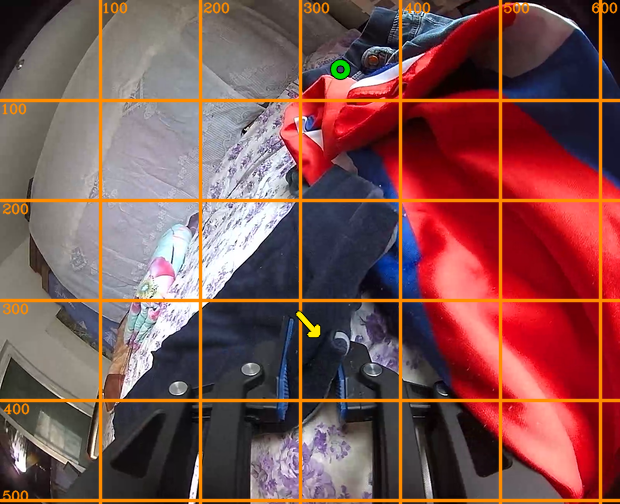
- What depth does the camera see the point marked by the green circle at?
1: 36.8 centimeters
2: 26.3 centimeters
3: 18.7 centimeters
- 2: 26.3 centimeters
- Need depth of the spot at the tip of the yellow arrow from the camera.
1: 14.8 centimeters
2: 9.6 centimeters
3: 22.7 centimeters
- 2: 9.6 centimeters
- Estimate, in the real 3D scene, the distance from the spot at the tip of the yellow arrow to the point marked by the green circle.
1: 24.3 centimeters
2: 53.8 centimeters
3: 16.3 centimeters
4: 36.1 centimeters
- 4: 36.1 centimeters
